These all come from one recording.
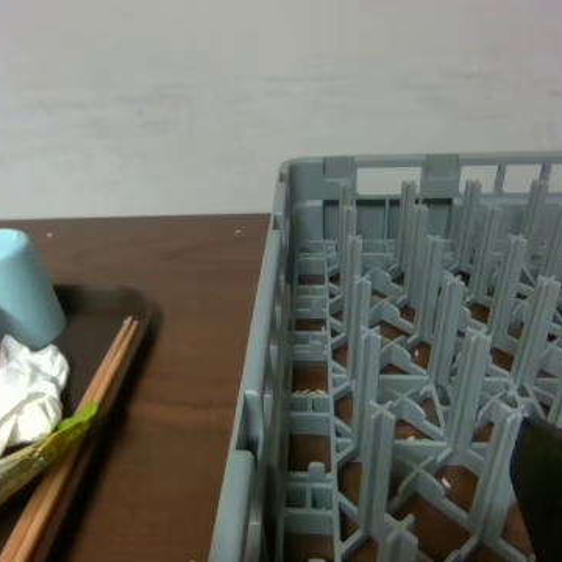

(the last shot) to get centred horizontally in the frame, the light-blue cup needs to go right.
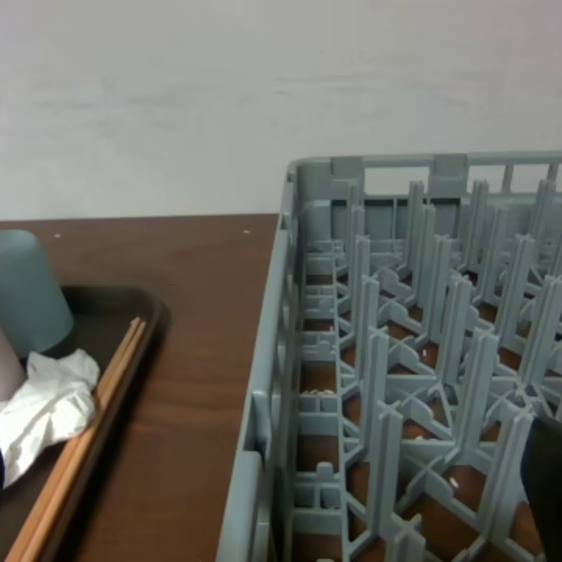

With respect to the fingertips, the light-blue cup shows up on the left side of the frame.
